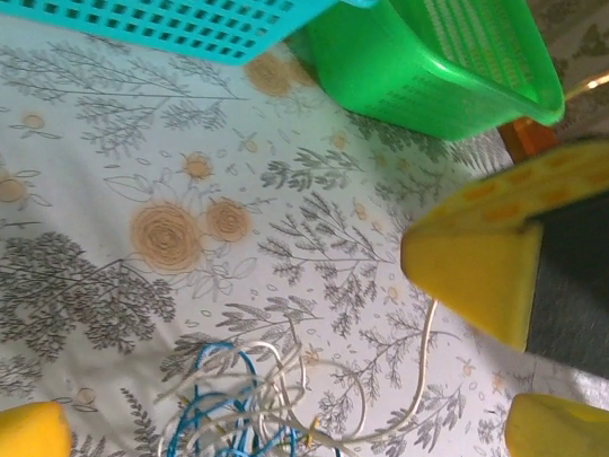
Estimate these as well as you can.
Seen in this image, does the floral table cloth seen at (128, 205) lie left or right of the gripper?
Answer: Left
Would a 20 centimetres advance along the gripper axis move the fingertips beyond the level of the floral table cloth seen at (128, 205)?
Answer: Yes
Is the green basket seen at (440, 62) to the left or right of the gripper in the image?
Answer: Right
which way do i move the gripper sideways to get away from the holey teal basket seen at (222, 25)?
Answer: Right
